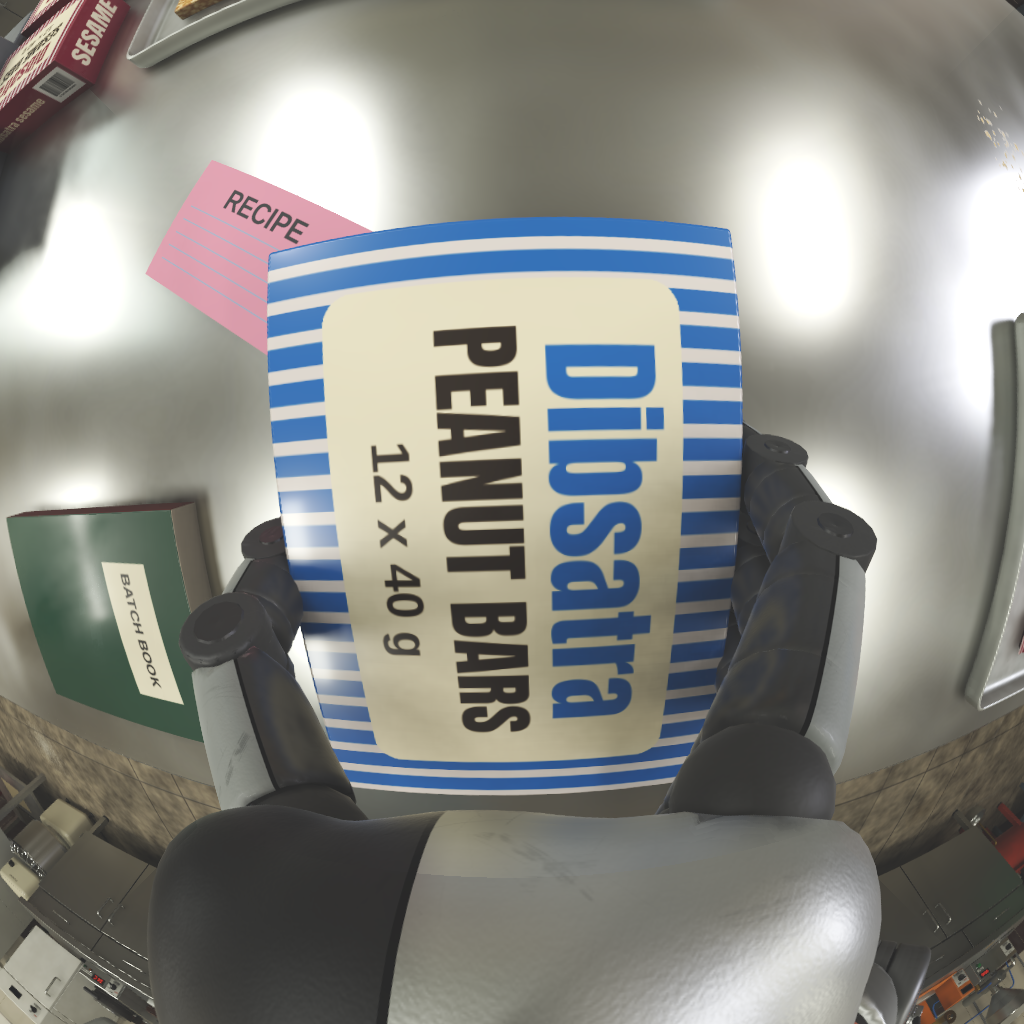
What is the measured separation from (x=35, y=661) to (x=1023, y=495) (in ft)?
2.666

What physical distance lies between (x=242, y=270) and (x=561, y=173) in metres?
0.163

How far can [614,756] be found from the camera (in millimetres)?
114

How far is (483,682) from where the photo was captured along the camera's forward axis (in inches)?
4.31

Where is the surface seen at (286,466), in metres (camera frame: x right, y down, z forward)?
(-0.052, -0.011, 0.099)

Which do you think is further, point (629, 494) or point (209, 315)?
point (209, 315)

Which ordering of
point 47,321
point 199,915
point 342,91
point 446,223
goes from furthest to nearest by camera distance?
point 47,321
point 342,91
point 446,223
point 199,915

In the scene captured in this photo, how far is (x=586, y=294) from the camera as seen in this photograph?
0.090m

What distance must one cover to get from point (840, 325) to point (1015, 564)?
0.742ft

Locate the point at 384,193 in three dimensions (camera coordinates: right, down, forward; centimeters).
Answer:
(-6.0, -15.1, 17.9)

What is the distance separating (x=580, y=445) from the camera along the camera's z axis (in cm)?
9.7

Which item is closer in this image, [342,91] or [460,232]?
[460,232]

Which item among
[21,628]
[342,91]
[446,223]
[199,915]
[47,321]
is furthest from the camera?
[21,628]

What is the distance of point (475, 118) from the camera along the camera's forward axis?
169 millimetres

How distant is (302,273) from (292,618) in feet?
0.263

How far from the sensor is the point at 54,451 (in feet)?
0.693

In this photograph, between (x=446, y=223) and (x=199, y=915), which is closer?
(x=199, y=915)

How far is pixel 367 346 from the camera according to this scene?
0.305 ft

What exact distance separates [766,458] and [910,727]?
329mm

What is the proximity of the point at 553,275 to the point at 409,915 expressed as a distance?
10.3 cm

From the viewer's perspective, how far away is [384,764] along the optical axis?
11.7 cm

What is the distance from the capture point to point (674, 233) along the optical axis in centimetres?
8.6

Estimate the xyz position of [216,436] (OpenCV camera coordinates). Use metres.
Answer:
(-0.153, -0.039, 0.206)
